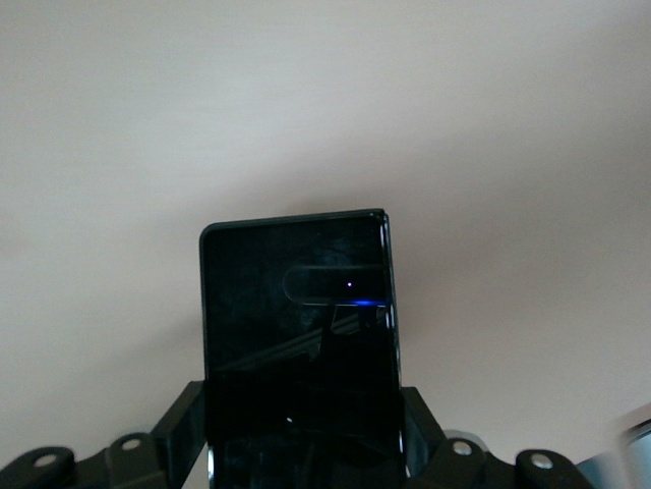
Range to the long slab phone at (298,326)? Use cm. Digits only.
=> 14.3
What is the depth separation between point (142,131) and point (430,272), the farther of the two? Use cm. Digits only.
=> 4.3
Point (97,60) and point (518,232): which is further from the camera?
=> point (518,232)
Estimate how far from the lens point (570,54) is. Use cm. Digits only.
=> 26.6
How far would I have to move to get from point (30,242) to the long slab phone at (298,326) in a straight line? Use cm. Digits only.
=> 22.0
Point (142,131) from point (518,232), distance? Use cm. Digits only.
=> 27.0
